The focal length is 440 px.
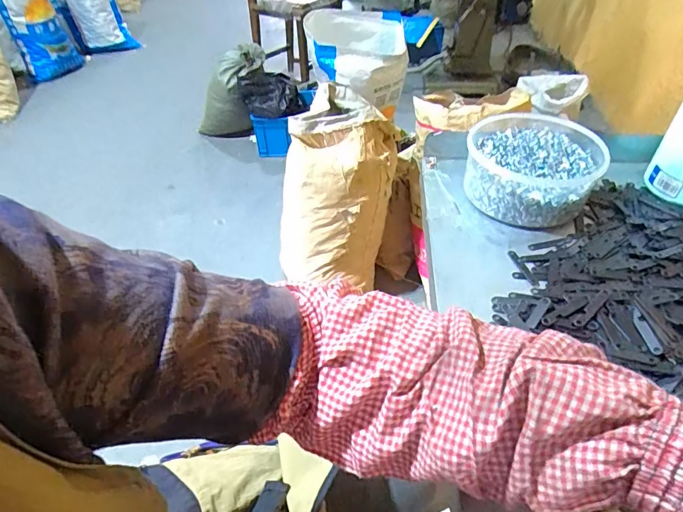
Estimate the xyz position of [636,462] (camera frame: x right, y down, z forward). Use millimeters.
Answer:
(139, 98, 207)

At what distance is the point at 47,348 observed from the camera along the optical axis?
0.173 meters

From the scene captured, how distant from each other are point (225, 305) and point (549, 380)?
0.173 meters

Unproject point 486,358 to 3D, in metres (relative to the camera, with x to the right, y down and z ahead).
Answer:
(0.084, 0.059, 0.255)

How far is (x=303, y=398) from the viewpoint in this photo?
0.927 feet

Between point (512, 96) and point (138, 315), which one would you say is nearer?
point (138, 315)

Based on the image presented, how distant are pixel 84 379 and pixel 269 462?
37.5 centimetres

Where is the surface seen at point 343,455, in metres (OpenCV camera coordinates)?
(0.001, 0.131, 0.288)

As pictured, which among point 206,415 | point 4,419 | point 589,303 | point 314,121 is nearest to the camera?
point 4,419

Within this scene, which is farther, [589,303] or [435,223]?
[435,223]

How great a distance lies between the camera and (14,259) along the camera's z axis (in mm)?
173

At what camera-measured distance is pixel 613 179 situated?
559 millimetres

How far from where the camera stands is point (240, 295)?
259mm

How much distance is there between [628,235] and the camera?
0.474 m

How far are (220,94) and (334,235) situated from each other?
1273 mm

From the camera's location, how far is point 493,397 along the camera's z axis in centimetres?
23.0

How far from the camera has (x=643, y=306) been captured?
383 mm

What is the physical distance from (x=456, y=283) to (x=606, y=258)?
6.22 inches

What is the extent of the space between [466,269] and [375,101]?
1.225 metres

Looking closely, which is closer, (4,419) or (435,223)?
(4,419)

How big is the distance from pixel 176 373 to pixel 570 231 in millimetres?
451

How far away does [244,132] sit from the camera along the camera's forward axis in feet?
7.589

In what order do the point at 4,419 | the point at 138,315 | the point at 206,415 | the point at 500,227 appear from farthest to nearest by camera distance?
the point at 500,227, the point at 206,415, the point at 138,315, the point at 4,419
